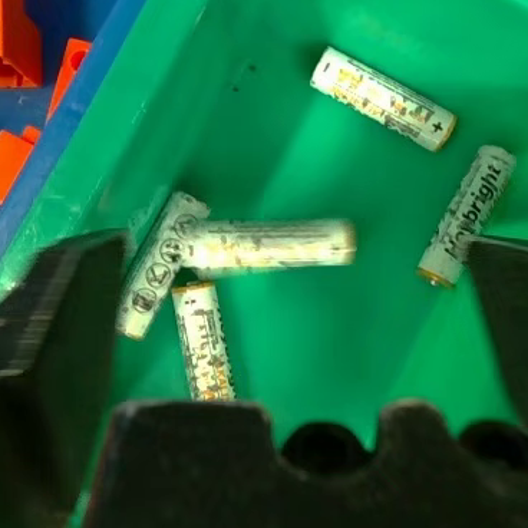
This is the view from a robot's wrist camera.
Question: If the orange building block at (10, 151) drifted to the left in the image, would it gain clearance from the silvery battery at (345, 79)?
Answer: Yes

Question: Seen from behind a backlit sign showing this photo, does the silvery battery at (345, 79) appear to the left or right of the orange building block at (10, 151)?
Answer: Left

